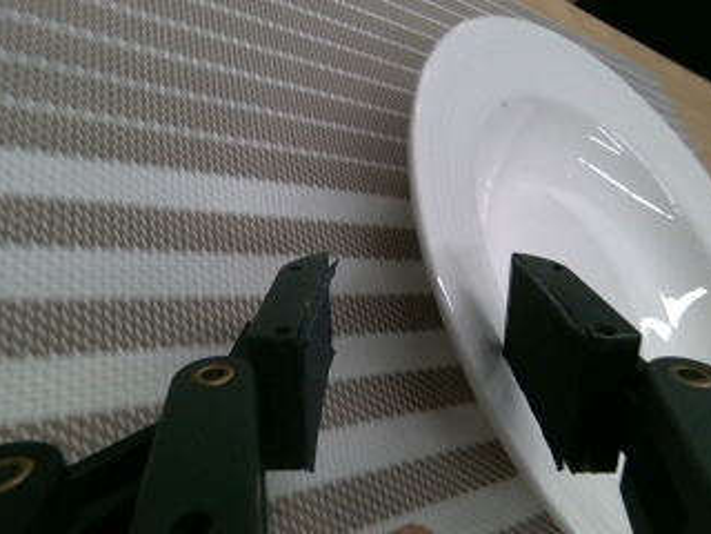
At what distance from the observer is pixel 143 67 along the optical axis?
0.13m

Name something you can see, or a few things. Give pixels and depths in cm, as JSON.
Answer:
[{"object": "plate", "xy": [618, 212], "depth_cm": 20.2}, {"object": "mat", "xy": [74, 167], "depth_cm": 10.7}]

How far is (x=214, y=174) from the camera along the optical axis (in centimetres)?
12.5

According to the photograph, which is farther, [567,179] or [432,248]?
[567,179]

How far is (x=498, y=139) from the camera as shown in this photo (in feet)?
0.56

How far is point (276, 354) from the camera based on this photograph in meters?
0.07

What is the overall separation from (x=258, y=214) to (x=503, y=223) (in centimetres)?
8.9

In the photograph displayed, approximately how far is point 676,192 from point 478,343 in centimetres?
16.6

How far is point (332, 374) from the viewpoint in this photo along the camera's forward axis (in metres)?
0.12

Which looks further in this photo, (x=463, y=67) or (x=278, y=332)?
(x=463, y=67)

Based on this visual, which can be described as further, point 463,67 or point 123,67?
point 463,67

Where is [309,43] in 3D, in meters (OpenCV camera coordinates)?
(-0.016, -0.078, 0.168)

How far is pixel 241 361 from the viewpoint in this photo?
0.233 ft

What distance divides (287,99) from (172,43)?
3.5cm

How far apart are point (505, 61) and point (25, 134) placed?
0.15 metres

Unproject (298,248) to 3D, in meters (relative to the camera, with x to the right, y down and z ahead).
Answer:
(-0.015, -0.005, 0.131)

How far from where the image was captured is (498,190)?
0.17 metres

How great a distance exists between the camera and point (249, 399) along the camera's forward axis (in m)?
0.06
